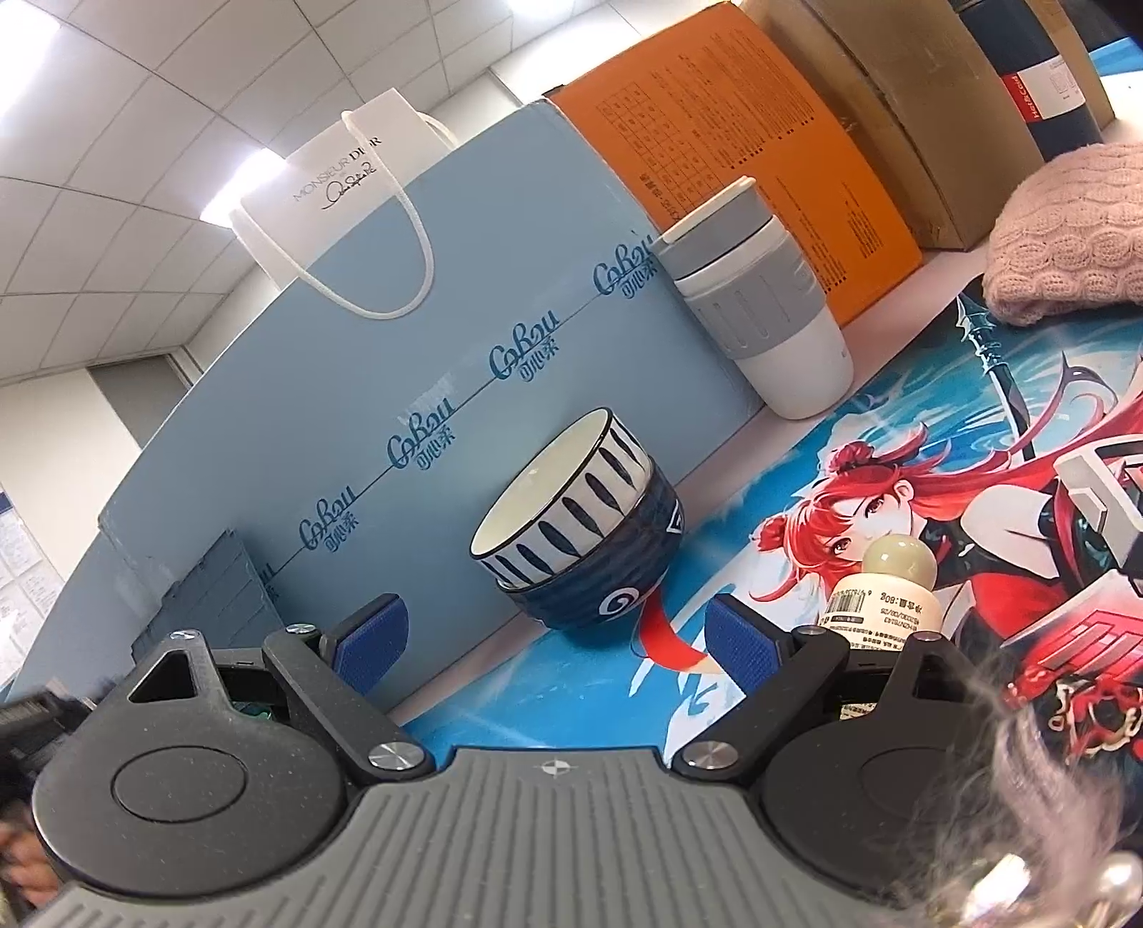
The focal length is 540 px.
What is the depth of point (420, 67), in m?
2.562
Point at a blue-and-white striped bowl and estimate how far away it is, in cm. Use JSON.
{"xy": [589, 478], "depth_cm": 24.2}
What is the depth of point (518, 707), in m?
0.270
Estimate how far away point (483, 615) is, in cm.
36.2
